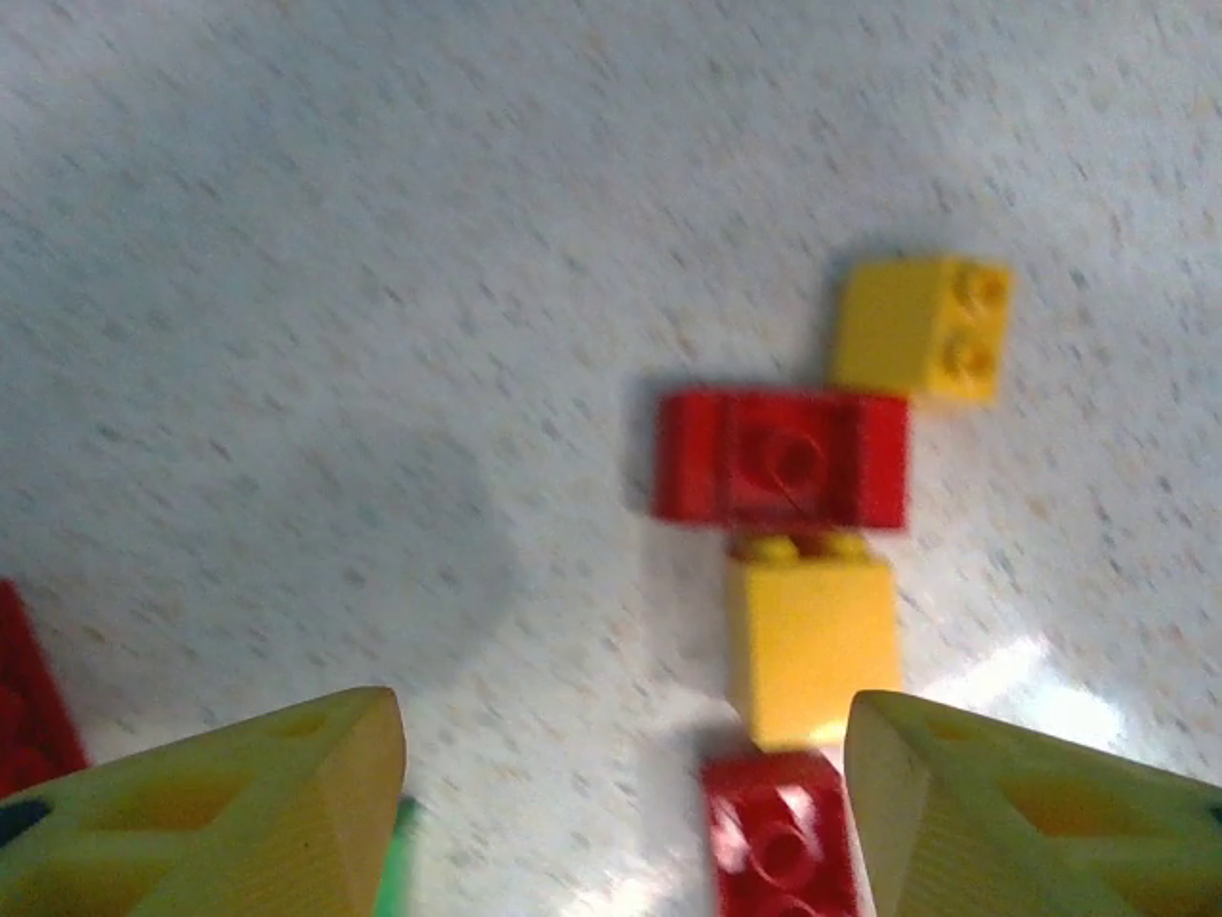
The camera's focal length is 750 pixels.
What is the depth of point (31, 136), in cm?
19.5
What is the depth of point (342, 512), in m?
0.190
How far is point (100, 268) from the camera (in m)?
0.194
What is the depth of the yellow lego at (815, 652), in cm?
16.6
